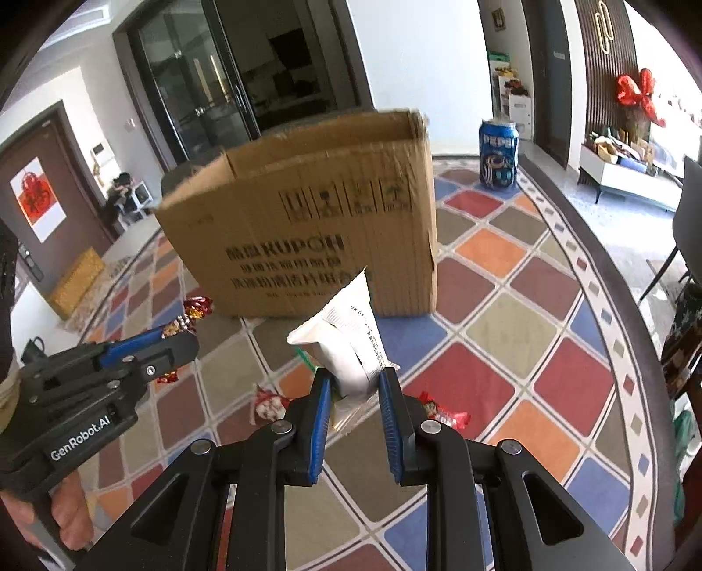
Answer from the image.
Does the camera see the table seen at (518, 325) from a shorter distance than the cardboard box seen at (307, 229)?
No.
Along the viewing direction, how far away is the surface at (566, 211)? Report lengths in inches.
Estimated at 11.4 in.
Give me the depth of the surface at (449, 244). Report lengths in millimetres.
The camera is 293 mm from the surface at (449, 244).
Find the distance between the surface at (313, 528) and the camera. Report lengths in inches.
Maybe 5.4 in.
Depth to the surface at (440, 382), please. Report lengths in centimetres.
About 19.2 cm from the camera.
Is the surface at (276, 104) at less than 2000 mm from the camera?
No.
